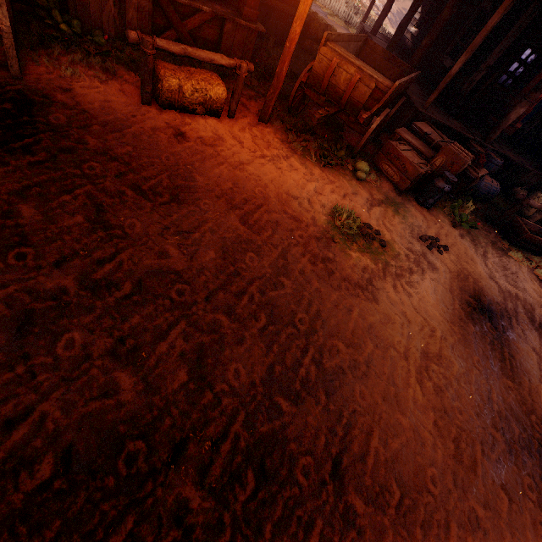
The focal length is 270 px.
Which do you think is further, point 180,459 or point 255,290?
point 255,290

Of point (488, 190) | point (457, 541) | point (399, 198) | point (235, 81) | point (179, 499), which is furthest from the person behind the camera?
point (488, 190)

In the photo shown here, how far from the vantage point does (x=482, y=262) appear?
5.74m

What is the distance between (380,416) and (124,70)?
6529 mm

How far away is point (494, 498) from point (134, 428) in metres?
3.63

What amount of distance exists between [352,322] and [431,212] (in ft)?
14.2

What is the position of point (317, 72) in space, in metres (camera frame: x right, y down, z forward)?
(0.82, -3.55, 4.84)

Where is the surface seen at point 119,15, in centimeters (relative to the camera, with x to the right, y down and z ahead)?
(-270, -456, 484)

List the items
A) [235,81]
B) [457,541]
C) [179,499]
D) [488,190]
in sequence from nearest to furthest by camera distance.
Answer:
[179,499], [457,541], [235,81], [488,190]

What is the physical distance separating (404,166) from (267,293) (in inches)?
188

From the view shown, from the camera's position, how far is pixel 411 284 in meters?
4.36

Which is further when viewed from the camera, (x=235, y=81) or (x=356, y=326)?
(x=235, y=81)

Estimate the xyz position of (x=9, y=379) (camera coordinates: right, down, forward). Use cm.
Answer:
(-187, 78, 194)

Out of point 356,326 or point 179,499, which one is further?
point 356,326

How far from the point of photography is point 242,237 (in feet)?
11.7

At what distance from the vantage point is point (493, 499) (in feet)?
9.19

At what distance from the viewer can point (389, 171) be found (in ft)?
20.4

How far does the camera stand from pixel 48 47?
14.0 feet

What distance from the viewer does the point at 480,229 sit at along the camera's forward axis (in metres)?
6.75

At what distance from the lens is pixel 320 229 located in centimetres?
429

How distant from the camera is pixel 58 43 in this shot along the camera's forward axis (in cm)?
439

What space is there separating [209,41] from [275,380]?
23.2 feet

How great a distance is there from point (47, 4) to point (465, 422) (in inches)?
330
